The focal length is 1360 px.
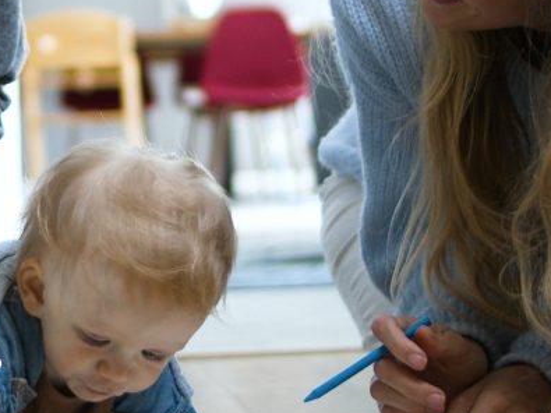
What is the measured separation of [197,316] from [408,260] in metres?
0.38

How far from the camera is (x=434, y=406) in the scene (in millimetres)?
1247

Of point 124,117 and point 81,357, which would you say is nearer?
point 81,357

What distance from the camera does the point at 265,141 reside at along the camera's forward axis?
736 centimetres

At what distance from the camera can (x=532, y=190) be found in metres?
1.19

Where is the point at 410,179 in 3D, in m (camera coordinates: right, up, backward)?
(0.14, 0.03, -1.39)

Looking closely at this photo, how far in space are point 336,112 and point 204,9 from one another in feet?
15.2

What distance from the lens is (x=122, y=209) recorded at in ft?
3.43

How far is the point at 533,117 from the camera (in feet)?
4.24

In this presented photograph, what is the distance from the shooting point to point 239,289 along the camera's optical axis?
3.19 meters

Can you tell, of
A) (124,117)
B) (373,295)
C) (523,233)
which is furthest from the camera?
(124,117)

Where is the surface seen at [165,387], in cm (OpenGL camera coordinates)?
(-10, -16, -121)

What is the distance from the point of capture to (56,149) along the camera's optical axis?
7.09 m

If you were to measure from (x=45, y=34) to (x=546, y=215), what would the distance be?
4.80 metres

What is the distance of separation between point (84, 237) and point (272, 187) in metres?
6.04

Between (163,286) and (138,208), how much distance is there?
0.21 ft

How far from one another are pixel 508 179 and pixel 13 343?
52 cm

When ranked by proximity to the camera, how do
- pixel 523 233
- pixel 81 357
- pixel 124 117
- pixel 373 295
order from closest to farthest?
pixel 81 357 < pixel 523 233 < pixel 373 295 < pixel 124 117

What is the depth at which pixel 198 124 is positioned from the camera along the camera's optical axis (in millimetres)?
6967

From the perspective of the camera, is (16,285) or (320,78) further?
(320,78)

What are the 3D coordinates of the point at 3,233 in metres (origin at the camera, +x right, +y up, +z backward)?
(-0.52, -0.05, -2.58)

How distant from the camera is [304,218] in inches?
214

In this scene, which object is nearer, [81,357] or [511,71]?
[81,357]
